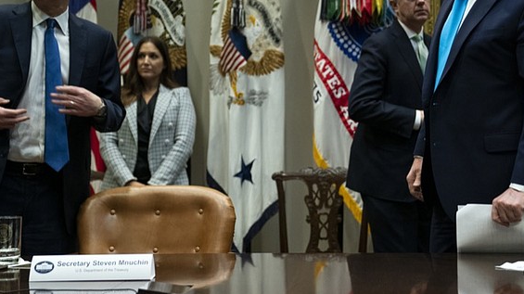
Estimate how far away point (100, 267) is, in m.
1.585
